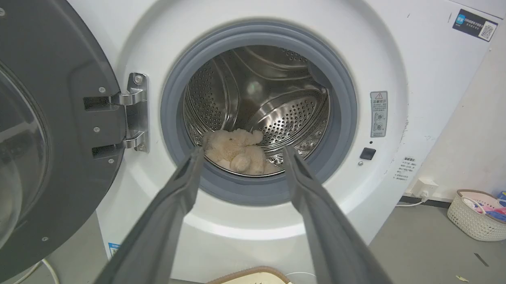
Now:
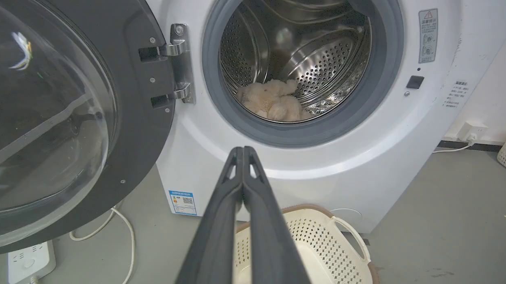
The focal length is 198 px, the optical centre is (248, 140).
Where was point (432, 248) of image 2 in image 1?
out of view
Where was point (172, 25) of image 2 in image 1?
[131, 74]
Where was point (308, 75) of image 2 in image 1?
[275, 126]
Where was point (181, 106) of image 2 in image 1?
[132, 154]
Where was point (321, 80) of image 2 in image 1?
[288, 131]
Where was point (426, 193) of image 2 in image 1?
[384, 249]
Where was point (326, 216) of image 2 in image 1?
[282, 282]
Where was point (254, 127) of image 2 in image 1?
[211, 181]
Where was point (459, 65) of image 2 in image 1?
[407, 142]
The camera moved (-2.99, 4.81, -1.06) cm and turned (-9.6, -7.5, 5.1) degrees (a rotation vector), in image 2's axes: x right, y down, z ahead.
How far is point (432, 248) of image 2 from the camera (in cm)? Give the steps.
In image 1: out of view, so can't triangulate
Estimated depth ~ 57.7 cm
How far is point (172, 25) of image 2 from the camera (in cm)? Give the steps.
In image 1: (131, 74)
Lens distortion: small
Corrected for the turn = (131, 74) rotated by (9.6, 7.5, -5.1) degrees = (151, 51)
Disparity in y = 51 - 25 = 26 px
Pixels from centre = 51 - 140 = -89 px
Depth = (focal length * move down - pixels from centre * move ahead) / disparity = (198 * 4.81 - (-89) * (-1.06)) / 26 = (952.38 - 94.34) / 26 = 858.04 / 26 = 33.0 cm
